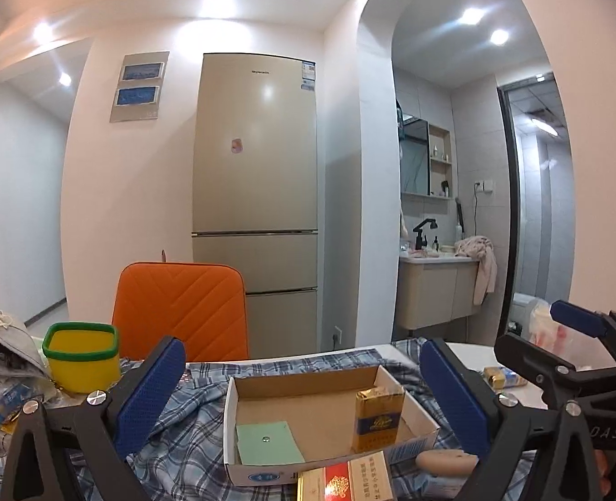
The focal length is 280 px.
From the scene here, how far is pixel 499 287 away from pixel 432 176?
1.00 metres

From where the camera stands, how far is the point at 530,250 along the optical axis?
2537 mm

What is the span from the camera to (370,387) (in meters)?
0.42

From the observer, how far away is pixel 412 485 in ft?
0.67

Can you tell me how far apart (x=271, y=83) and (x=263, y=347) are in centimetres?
115.0

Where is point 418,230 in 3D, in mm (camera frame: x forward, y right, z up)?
(1892, 793, 147)

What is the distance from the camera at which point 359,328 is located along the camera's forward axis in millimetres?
1389

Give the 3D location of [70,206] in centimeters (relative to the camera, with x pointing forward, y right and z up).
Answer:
(120.0, -141.2, 27.7)

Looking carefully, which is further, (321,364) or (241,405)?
(321,364)

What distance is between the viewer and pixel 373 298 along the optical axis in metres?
1.40

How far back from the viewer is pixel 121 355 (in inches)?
21.27

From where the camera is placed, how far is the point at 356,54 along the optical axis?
1247 millimetres

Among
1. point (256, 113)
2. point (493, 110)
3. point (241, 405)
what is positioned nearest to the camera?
point (241, 405)

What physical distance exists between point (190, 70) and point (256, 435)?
1.84m

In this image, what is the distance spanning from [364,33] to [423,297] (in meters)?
1.58

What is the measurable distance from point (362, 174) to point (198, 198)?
773mm

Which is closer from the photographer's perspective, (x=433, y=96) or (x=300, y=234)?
(x=300, y=234)

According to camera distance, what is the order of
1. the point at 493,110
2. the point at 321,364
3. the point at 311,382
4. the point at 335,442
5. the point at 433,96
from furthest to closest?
the point at 433,96
the point at 493,110
the point at 321,364
the point at 311,382
the point at 335,442

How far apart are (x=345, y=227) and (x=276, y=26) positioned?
4.958 ft

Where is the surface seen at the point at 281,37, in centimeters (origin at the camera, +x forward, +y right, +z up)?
(151.0, -17.4, 147.6)

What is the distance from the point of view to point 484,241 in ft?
5.46

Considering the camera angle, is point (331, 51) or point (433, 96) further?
point (433, 96)

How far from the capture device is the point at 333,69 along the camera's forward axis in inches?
59.85
